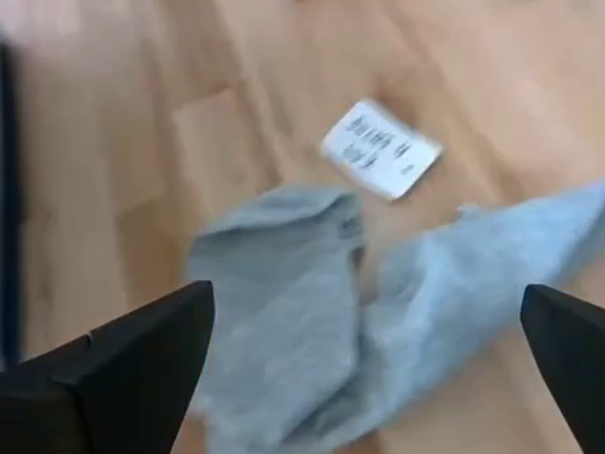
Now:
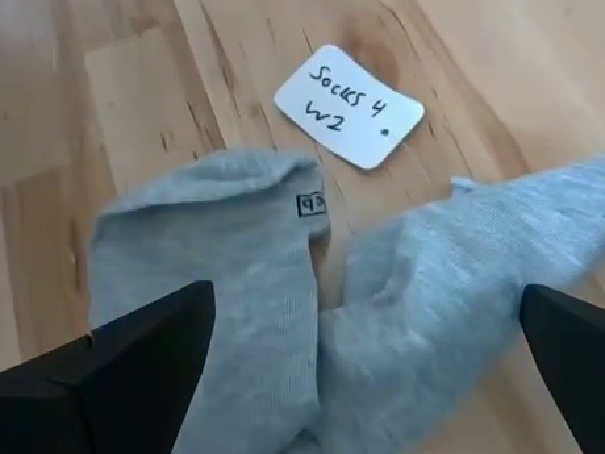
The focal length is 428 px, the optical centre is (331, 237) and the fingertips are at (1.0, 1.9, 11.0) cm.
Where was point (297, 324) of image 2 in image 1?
[341, 314]
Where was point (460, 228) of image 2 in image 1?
[463, 244]
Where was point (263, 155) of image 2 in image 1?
[313, 190]
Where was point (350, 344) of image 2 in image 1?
[382, 329]
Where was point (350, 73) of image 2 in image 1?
[380, 122]
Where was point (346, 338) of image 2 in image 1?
[377, 324]
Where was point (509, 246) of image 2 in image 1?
[501, 256]
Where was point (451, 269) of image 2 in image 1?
[454, 274]
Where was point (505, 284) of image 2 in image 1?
[497, 285]
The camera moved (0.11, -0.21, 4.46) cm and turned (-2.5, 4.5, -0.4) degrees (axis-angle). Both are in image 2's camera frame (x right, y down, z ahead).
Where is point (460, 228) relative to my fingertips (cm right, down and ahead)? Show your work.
Same point in image 1: (463, 244)
Lens distortion: small
Without the rotation = (463, 244) rotated by (2.5, -4.5, 0.4) degrees = (427, 226)
Disparity in x = 427 - 460 = -33 px
Pixels from centre = 427 - 331 = 96 px
Depth = (focal length * move right - pixels from centre * move ahead) / disparity = (428 * 0.11 - 96 * 4.46) / (-33) = (47.08 - 428.16) / (-33) = -381.08 / (-33) = 11.5 cm
Right of the camera = (x - centre x) * depth / focal length = (460 - 331) * 11.5 / 428 = 3.5 cm
Down from the camera = (y - centre y) * depth / focal length = (228 - 237) * 11.5 / 428 = -0.2 cm
Offset = (right, down, depth) - fingertips = (3.5, -0.2, 11.5) - (1.0, 1.9, 11.0) = (2.5, -2.1, 0.5) cm
Between the fingers? no
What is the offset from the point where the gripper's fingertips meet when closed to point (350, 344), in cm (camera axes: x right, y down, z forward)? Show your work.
Same point in image 1: (382, 329)
Lens distortion: small
Without the rotation = (382, 329) rotated by (2.5, -4.5, 0.4) degrees = (347, 309)
Disparity in y = 309 - 344 = -35 px
Pixels from centre = 309 - 237 = 72 px
Depth = (focal length * move down - pixels from centre * move ahead) / disparity = (428 * (-0.21) - 72 * 4.46) / (-35) = (-89.88 - 321.12) / (-35) = -411 / (-35) = 11.7 cm
Right of the camera = (x - centre x) * depth / focal length = (350 - 331) * 11.7 / 428 = 0.5 cm
Down from the camera = (y - centre y) * depth / focal length = (344 - 237) * 11.7 / 428 = 2.9 cm
Offset = (right, down, depth) - fingertips = (0.5, 2.9, 11.7) - (1.0, 1.9, 11.0) = (-0.5, 1.0, 0.7) cm
Between the fingers? maybe
